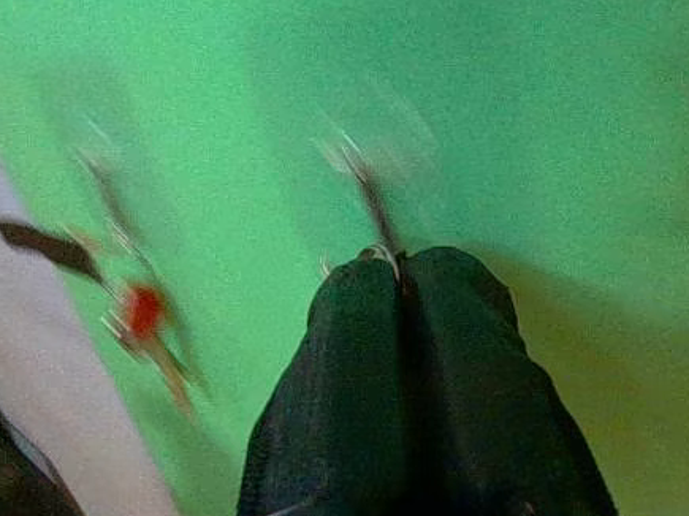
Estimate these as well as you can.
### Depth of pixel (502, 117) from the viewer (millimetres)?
78 mm.

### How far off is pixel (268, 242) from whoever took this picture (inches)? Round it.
5 in.

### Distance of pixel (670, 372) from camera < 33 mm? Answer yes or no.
No.

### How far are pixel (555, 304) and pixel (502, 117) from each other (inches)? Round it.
1 in.

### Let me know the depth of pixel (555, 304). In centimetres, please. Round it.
9 cm.

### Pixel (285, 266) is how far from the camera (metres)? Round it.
0.13 m.

